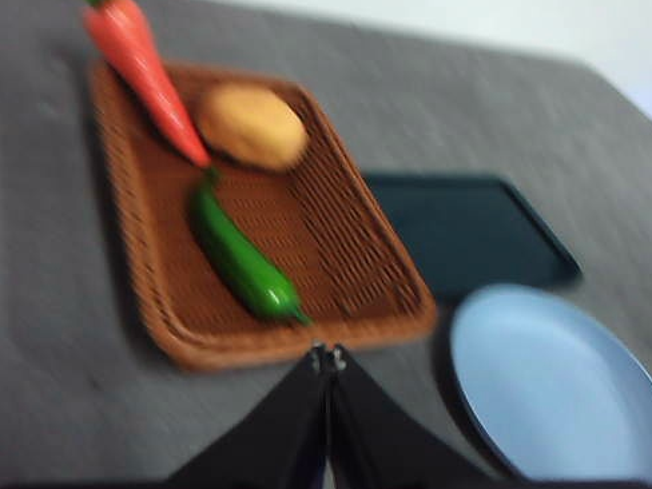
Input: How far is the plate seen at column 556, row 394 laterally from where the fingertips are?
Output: 0.184 metres to the right
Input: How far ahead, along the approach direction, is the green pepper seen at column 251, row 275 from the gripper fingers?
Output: 0.254 metres
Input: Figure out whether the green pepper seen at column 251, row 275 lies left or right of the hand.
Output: left
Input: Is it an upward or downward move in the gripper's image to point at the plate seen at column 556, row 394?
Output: down
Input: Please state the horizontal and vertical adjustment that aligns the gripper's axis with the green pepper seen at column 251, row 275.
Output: 0.051 metres to the left; 0.090 metres down
